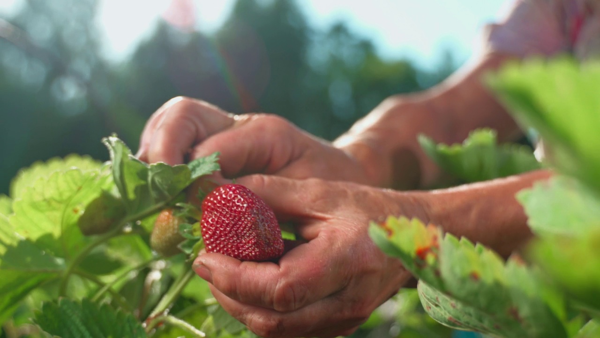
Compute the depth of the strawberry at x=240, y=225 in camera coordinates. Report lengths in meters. Around 0.339 meters.
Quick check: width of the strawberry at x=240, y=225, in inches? About 1.6 inches across.
